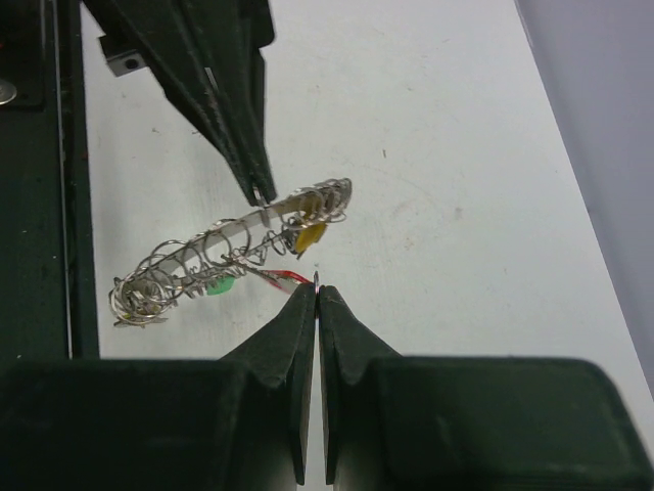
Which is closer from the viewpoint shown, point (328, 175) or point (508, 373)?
point (508, 373)

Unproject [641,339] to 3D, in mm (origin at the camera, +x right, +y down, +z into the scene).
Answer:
(480, 144, 603)

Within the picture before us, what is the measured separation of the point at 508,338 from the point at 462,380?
54.9 cm

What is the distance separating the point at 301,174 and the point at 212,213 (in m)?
0.117

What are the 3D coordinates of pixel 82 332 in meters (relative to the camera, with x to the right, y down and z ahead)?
(-0.218, 0.080, 0.358)

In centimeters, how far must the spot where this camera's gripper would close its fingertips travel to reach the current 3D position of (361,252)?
33.3

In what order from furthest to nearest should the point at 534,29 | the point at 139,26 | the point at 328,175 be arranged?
the point at 534,29
the point at 328,175
the point at 139,26

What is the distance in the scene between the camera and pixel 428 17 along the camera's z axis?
64.2 cm

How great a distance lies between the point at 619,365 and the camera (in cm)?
57.6

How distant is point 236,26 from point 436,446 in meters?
0.149

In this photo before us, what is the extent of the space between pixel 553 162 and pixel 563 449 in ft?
2.399

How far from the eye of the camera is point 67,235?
376mm

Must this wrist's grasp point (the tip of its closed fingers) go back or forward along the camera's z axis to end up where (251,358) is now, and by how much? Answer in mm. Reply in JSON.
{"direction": "back", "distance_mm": 68}

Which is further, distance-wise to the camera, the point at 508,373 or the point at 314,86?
the point at 314,86

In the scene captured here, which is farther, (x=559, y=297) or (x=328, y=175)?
(x=559, y=297)

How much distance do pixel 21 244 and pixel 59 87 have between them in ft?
0.561

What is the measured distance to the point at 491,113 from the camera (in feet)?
2.064

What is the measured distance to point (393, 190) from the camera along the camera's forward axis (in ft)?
1.711

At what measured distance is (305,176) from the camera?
48.2cm

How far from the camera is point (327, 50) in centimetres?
54.9

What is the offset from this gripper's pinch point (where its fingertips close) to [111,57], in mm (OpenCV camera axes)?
(-92, -102, 29)

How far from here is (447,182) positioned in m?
0.558

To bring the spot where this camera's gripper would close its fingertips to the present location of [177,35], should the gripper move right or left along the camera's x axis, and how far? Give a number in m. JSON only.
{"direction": "left", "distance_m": 0.047}

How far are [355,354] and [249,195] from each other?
9.6 cm

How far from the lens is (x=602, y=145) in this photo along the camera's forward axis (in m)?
0.637

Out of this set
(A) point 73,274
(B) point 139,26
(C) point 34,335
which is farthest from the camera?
(A) point 73,274

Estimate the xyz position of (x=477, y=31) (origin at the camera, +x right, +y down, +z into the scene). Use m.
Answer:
(0.259, -0.361, 0.676)
